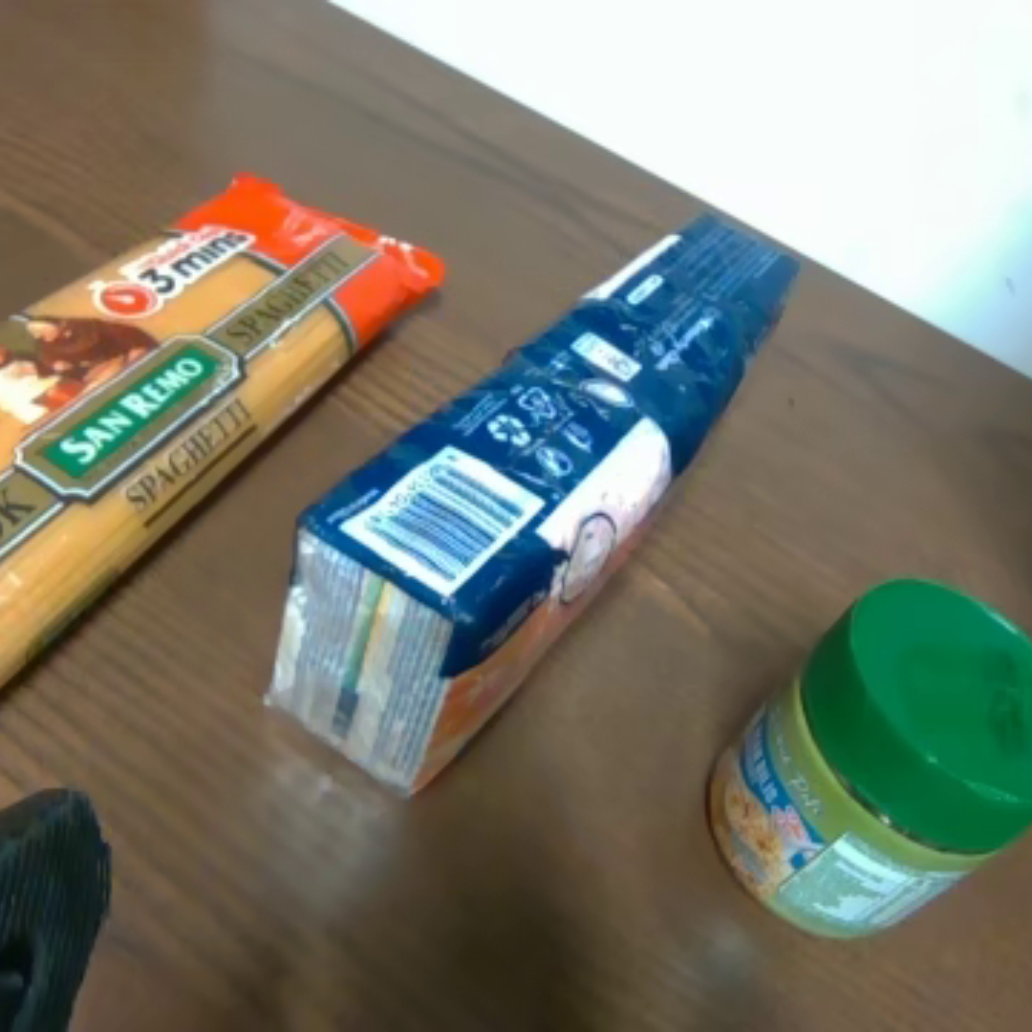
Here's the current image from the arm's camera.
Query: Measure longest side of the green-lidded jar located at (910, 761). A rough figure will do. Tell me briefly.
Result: Physically, the green-lidded jar located at (910, 761) is about 10 centimeters in length.
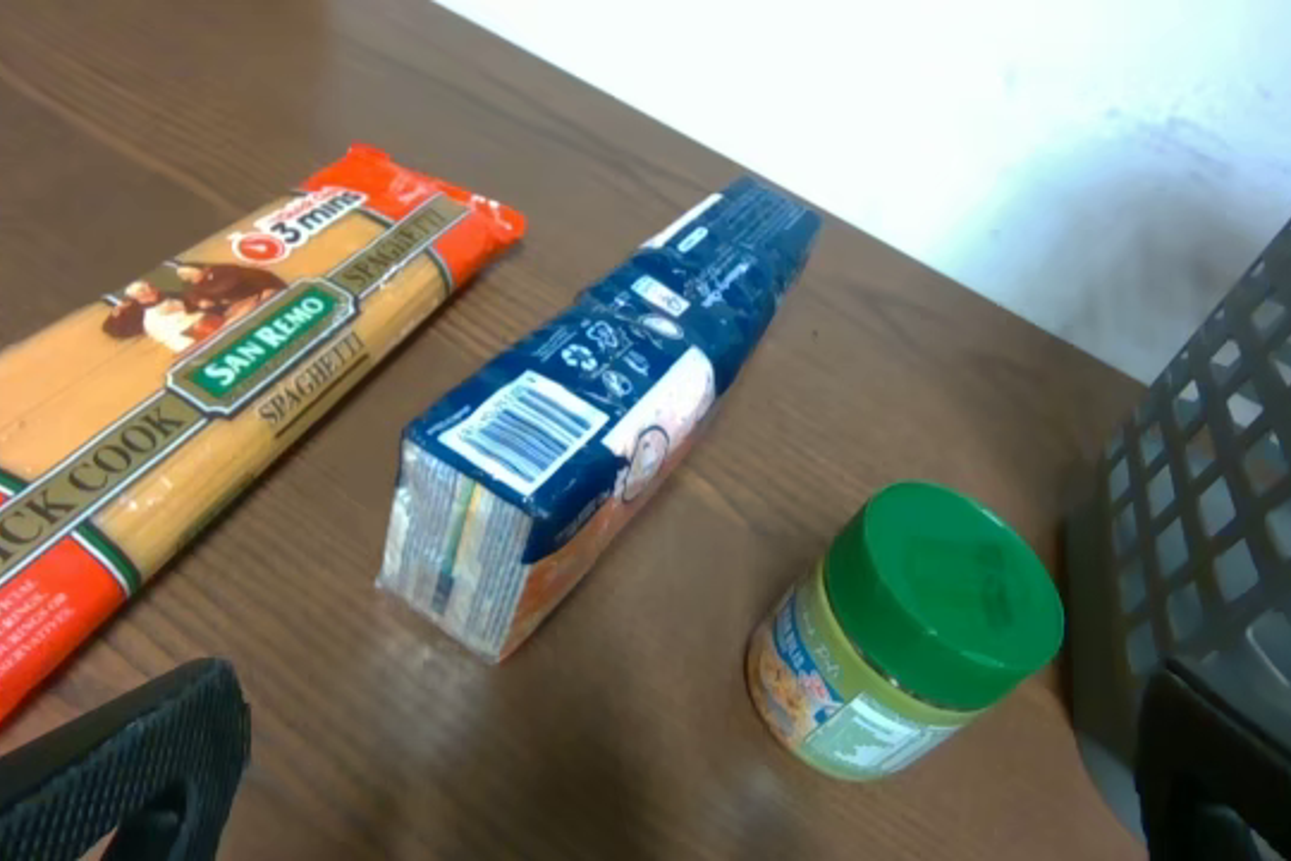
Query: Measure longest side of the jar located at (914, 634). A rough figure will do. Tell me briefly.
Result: Physically, the jar located at (914, 634) is about 10 centimeters in length.
